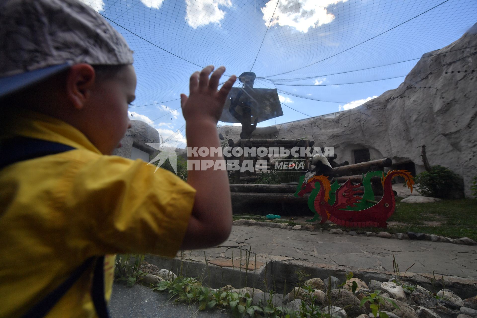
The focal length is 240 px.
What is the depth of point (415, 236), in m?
4.02
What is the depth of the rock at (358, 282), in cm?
215.4
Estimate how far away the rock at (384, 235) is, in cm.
418.0
